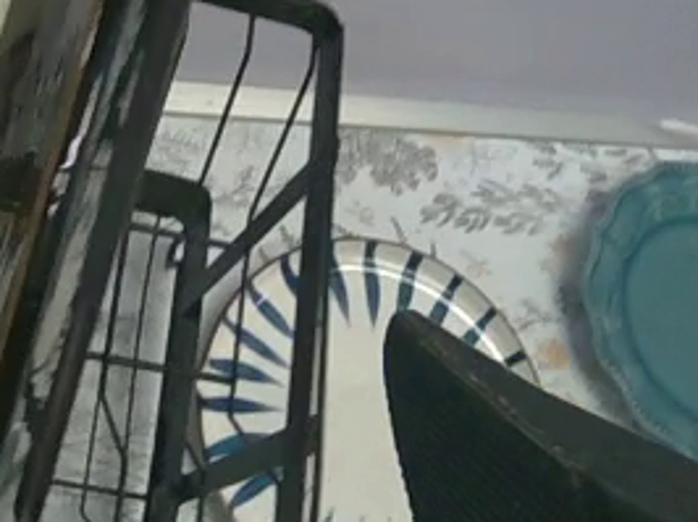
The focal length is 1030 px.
Does the surface at (x=612, y=169) sit beyond the 30 cm mark from the camera? Answer yes or no. Answer: Yes.
How far is the surface at (x=620, y=93) from me, looking through this camera? Use centimetres. Digits only. Answer: 71.2
How far off is the surface at (x=646, y=326) from whoever took this picture? Use centimetres. Digits only. Answer: 66.8
